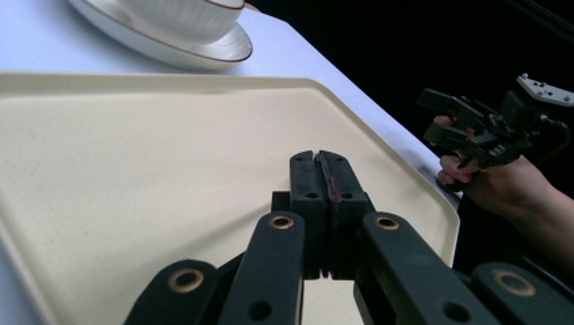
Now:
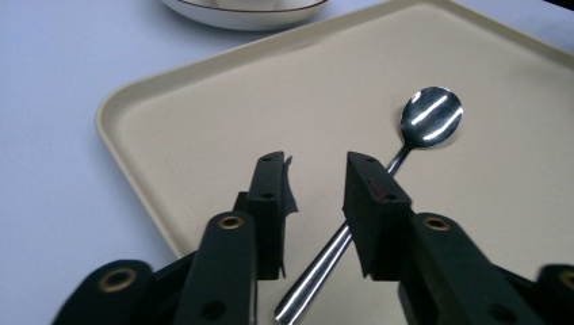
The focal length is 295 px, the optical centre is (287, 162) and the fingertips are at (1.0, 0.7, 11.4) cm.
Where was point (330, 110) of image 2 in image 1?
[229, 157]
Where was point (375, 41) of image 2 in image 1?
[275, 107]
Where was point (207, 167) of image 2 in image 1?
[89, 189]
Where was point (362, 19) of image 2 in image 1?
[266, 85]
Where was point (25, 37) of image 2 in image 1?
out of view
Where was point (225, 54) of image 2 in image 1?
[133, 77]
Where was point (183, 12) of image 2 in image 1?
[92, 20]
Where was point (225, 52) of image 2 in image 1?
[134, 74]
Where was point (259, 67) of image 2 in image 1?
[166, 99]
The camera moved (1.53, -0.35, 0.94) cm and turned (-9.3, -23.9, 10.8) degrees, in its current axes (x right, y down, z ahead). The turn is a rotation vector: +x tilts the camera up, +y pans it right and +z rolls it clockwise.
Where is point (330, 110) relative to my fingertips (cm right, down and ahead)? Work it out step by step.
Match in image 1: (229, 157)
Lens distortion: small
Without the rotation = (229, 157) rotated by (9.3, 23.9, -10.8) degrees = (349, 107)
Disparity in x = 349 - 330 = 19 px
Pixels from centre = 349 - 287 = 62 px
Depth = (focal length * move right - pixels from centre * move ahead) / disparity = (295 * 1.53 - 62 * 0.94) / 19 = (451.35 - 58.28) / 19 = 393.07 / 19 = 20.7 cm
Right of the camera = (x - centre x) * depth / focal length = (330 - 287) * 20.7 / 295 = 3.0 cm
Down from the camera = (y - centre y) * depth / focal length = (110 - 162) * 20.7 / 295 = -3.6 cm
From the fingertips = (right, down, depth) - fingertips = (3.0, -3.6, 20.7) - (1.0, 0.7, 11.4) = (2.0, -4.3, 9.3) cm
Would closing now pinch that exact spot? no
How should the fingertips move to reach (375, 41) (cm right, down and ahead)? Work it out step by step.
Match in image 1: (275, 107)
Lens distortion: small, but there's too little parallax to triangulate reliably
Depth by eye ~ 27.7 cm
Right of the camera ~ 8.4 cm
Down from the camera ~ -11.5 cm
From the fingertips = (right, down, depth) - fingertips = (8.4, -11.5, 27.7) - (1.0, 0.7, 11.4) = (7.4, -12.2, 16.3) cm
Would closing now pinch that exact spot? no
